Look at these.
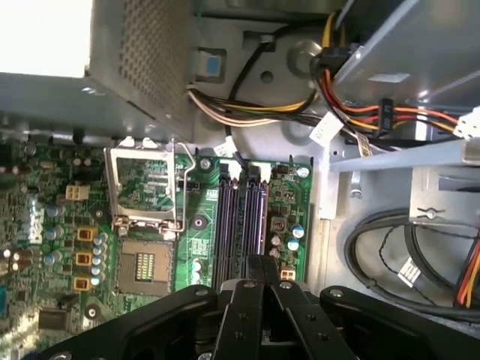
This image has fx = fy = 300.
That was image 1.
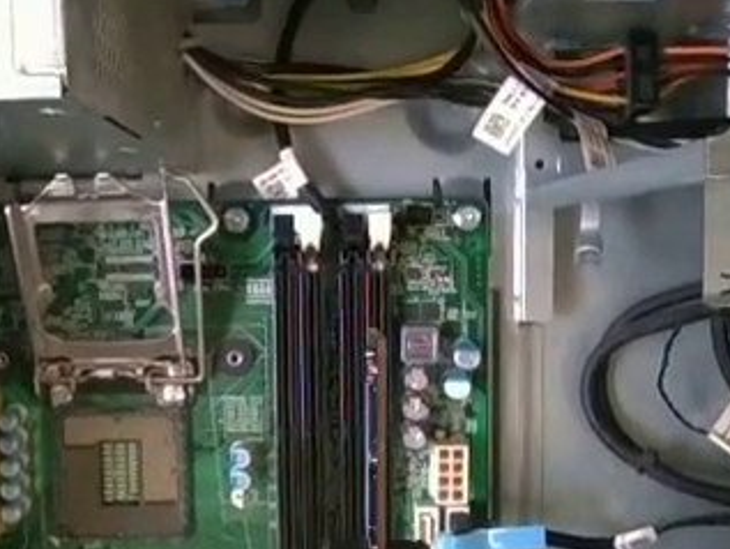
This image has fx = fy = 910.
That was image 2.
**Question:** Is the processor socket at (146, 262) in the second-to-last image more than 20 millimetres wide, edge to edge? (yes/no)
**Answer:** Yes

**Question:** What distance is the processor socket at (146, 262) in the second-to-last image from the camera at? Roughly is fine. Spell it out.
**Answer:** Two hundred twenty millimetres

